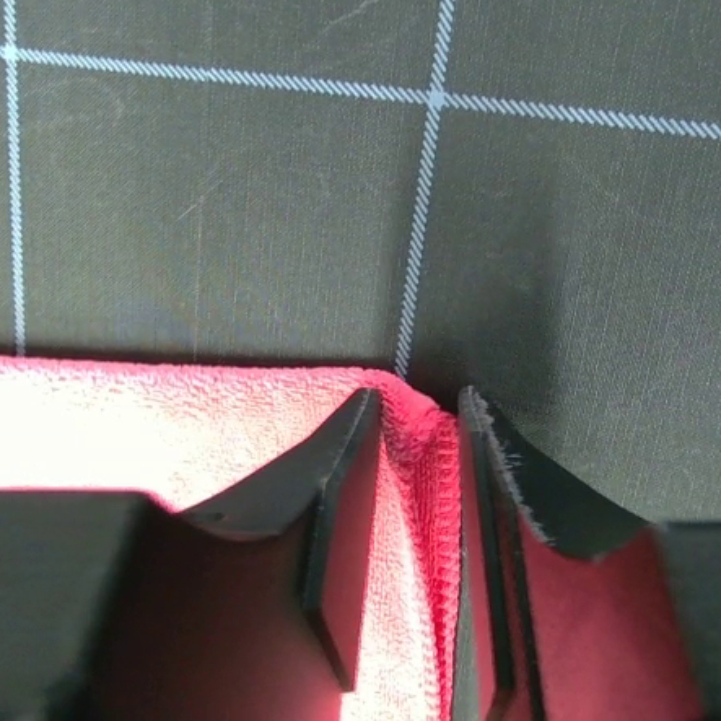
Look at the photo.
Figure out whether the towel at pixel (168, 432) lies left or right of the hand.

left

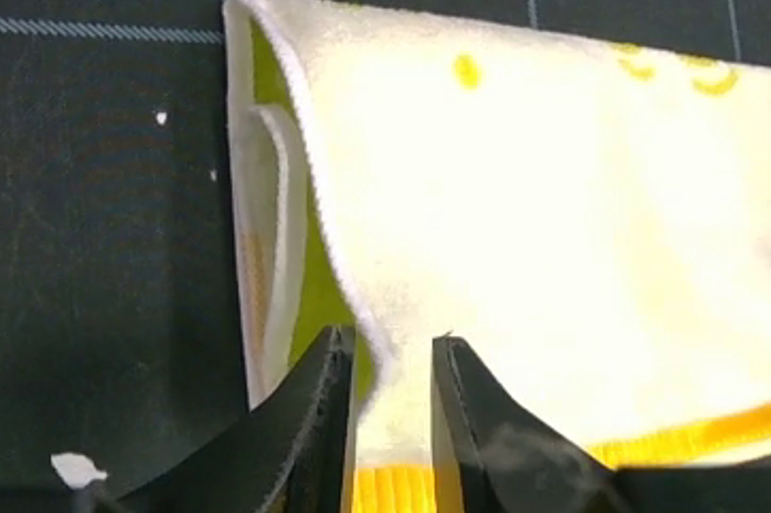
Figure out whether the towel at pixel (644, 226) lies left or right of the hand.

right

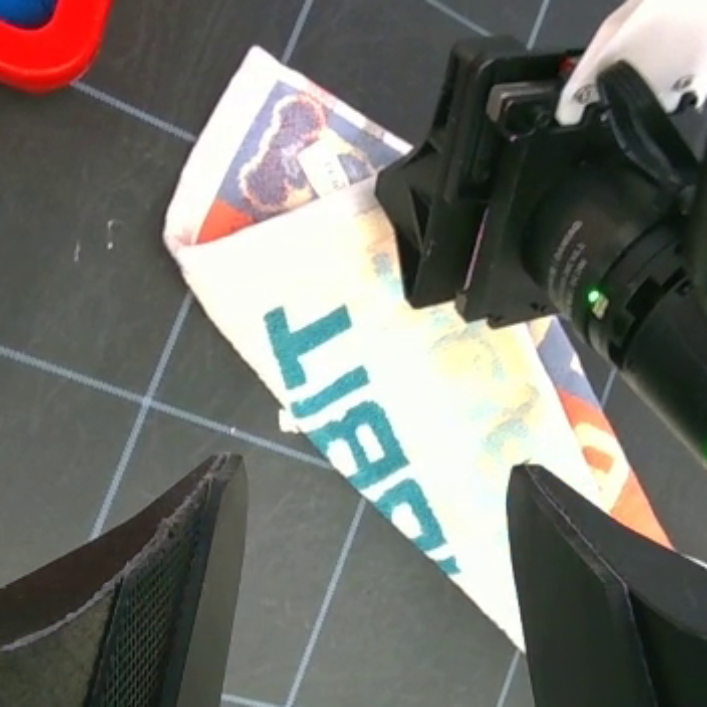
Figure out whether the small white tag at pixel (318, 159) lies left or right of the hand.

left

